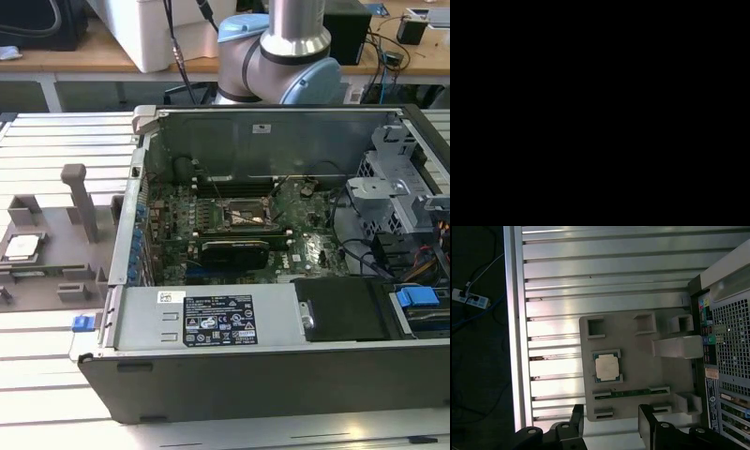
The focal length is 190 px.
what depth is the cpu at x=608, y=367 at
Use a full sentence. The cpu at x=608, y=367 sits 13.7 inches from the camera.
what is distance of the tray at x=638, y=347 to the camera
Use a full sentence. The tray at x=638, y=347 lies at roughly 14.4 inches from the camera.
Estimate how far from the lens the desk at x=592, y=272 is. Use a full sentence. The distance from the camera to the desk at x=592, y=272 is 14.9 inches.
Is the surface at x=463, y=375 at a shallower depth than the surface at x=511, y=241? No.
